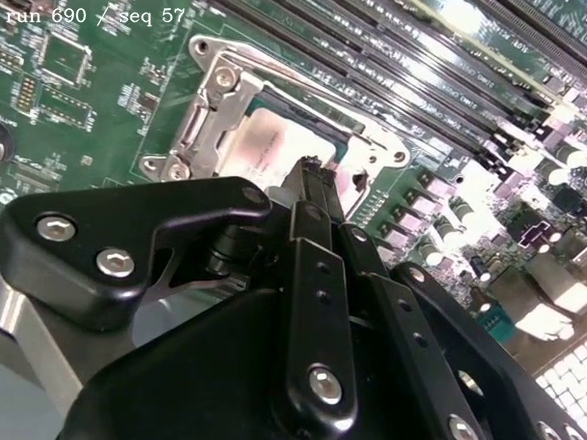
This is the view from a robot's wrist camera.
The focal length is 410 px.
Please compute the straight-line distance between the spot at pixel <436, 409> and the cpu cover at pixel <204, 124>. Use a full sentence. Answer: A string stretched from the spot at pixel <436, 409> to the cpu cover at pixel <204, 124> would measure 5.2in.
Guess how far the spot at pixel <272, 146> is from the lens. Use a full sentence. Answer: Measured from the camera, the spot at pixel <272, 146> is 6.6in away.
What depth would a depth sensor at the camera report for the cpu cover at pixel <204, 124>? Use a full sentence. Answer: Judging by eye, the cpu cover at pixel <204, 124> is 6.4in from the camera.
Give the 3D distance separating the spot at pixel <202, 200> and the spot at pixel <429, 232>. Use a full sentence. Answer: In the real scene, the spot at pixel <202, 200> and the spot at pixel <429, 232> are separated by 5.4in, point to point.
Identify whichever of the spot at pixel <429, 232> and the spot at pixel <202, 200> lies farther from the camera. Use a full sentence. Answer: Between the spot at pixel <429, 232> and the spot at pixel <202, 200>, the more distant from the lens is the spot at pixel <429, 232>.
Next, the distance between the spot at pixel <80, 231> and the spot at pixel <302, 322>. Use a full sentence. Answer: Taking depth into account, the spot at pixel <80, 231> and the spot at pixel <302, 322> are 1.7in apart.
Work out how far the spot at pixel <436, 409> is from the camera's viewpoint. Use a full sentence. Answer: From where the picture was taken, the spot at pixel <436, 409> is about 2.8in away.
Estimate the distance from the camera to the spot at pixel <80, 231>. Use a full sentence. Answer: The spot at pixel <80, 231> has a depth from the camera of 2.9in.
